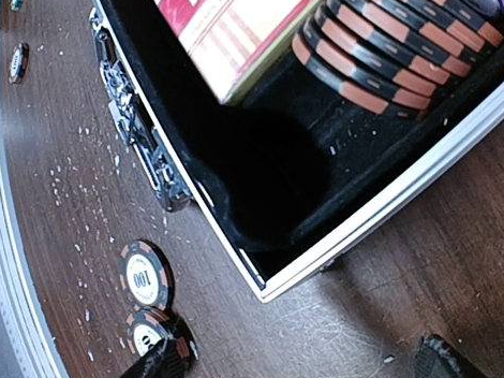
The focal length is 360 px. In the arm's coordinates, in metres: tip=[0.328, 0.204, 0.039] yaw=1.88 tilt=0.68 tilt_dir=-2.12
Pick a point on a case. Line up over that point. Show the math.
Case: at (294, 172)
Where the gripper would land: (338, 326)
Gap right in the picture ≈ -0.010 m
Gap up in the picture ≈ 0.054 m
Picture right, in the arm's axes = (cos(yaw), sin(yaw)) = (cos(1.88), sin(1.88)) = (-0.304, 0.953)
Picture up, in the arm's axes = (-sin(yaw), cos(yaw)) = (-0.953, -0.304)
Move = gap right * picture right + gap up * picture up = -0.010 * (-0.304, 0.953) + 0.054 * (-0.953, -0.304) = (-0.048, -0.026) m
Target = tip + move = (0.328, 0.204) + (-0.048, -0.026) = (0.280, 0.178) m
Length of the move = sqrt((-0.048)^2 + (-0.026)^2) = 0.055 m
Lined up before the move (within 0.02 m)? 0.055 >= 0.02, so no
